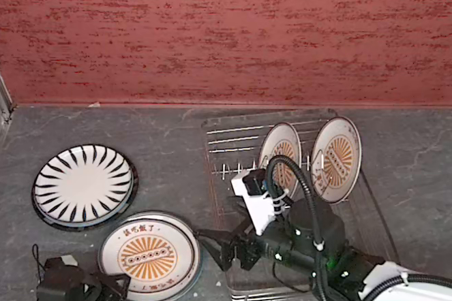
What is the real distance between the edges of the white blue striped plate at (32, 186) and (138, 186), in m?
0.227
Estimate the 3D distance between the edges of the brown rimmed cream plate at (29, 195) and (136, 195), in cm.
22.3
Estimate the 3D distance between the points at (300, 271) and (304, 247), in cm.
6.0
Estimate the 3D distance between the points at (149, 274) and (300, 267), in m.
0.331
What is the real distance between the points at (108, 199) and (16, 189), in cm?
21.9
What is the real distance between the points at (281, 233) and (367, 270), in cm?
13.4
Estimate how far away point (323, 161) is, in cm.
104.3
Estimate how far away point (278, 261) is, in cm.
72.1
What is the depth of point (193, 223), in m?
1.022
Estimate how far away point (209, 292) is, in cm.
92.9
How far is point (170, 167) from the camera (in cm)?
113.3
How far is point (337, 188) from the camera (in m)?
1.019
